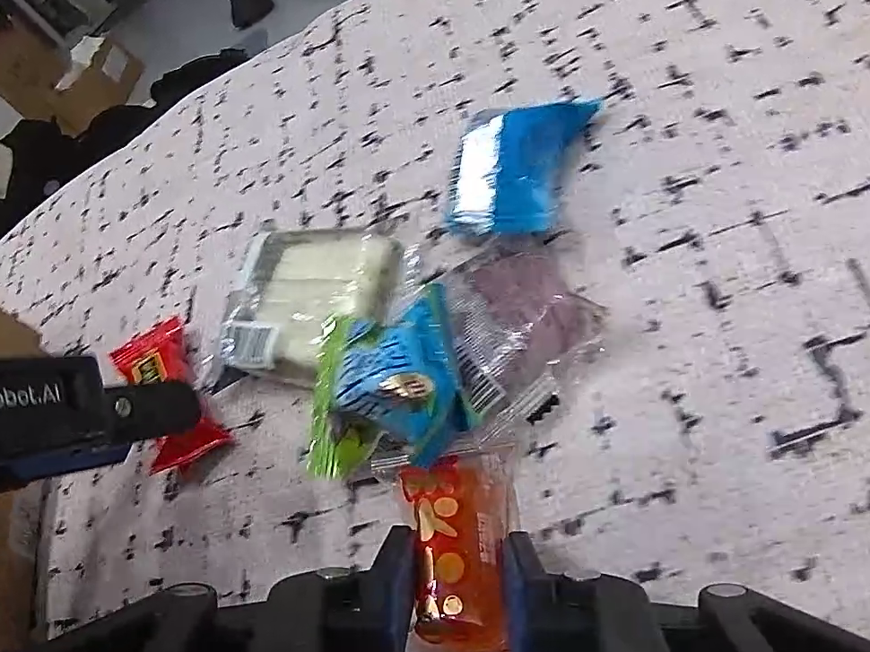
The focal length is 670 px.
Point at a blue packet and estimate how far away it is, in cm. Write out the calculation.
Location: (516, 169)
Opposite edges: (460, 142), (560, 180)
Size in pixels = √((560 - 460)² + (180 - 142)²) = 107 px
Physical size ≈ 3.3 cm
Depth = focal length × physical size / size in pixels = 670 × 3.3 / 107 = 20.7 cm
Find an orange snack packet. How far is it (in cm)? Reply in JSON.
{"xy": [457, 555], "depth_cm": 13.3}
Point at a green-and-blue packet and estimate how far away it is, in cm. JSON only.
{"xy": [390, 394], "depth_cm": 16.7}
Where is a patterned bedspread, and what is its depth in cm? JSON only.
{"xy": [848, 241], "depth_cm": 15.8}
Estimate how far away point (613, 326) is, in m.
0.182
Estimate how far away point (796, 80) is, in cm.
18.3
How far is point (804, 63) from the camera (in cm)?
18.3
